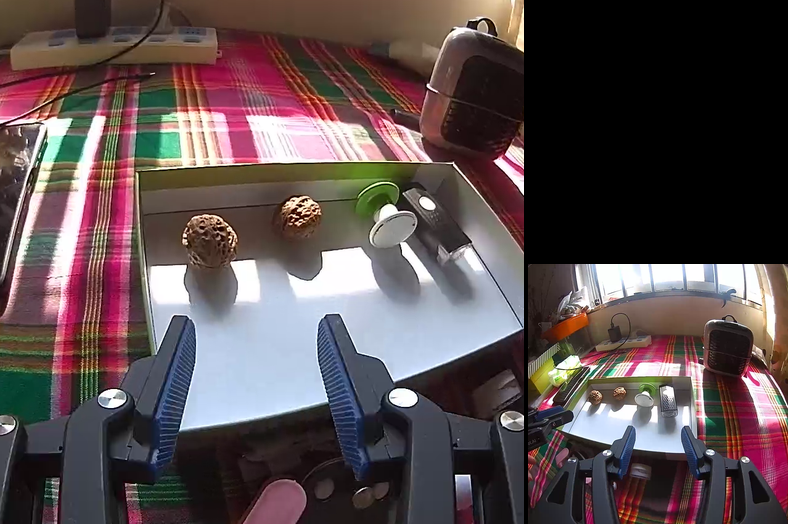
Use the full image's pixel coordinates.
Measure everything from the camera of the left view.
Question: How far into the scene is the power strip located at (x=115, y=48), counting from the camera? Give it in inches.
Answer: 14.0 in or so.

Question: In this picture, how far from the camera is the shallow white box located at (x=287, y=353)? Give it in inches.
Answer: It's roughly 7.4 in from the lens.

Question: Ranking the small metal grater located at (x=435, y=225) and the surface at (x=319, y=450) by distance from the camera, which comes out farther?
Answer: I think the small metal grater located at (x=435, y=225).

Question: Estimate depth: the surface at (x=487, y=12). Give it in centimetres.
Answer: Estimated at 50.8 cm.

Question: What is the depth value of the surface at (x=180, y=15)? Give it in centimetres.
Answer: Depth: 43.0 cm.

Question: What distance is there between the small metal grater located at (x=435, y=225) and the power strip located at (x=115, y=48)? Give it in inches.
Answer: I'd say 14.7 in.

